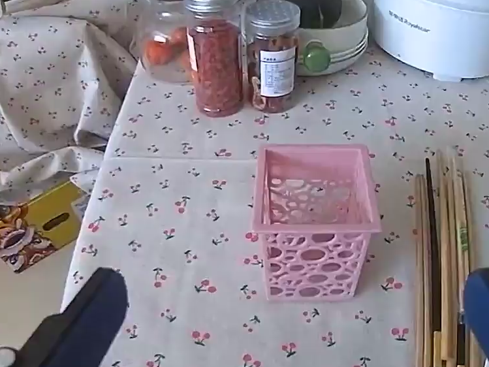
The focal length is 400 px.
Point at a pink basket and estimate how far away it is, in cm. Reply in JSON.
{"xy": [323, 248], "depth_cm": 24.8}
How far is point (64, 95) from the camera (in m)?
0.55
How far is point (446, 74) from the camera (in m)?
0.51
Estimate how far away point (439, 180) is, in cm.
39.1
